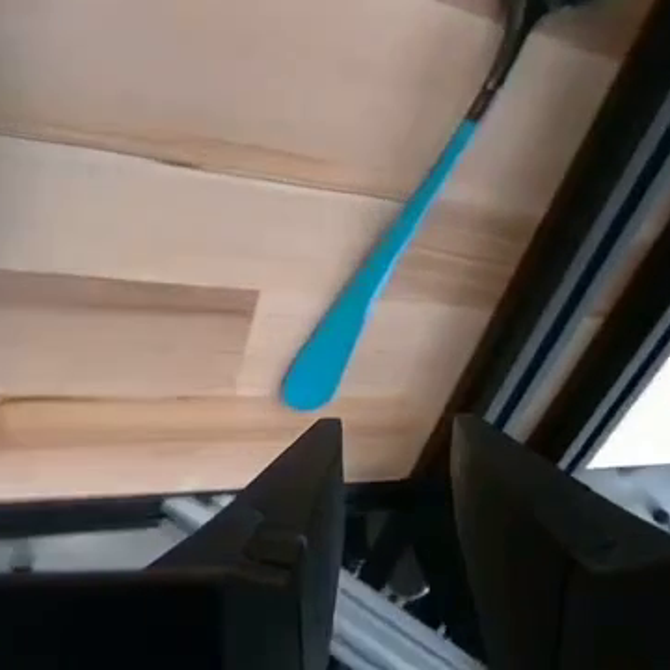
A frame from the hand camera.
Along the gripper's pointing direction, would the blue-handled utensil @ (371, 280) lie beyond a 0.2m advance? No
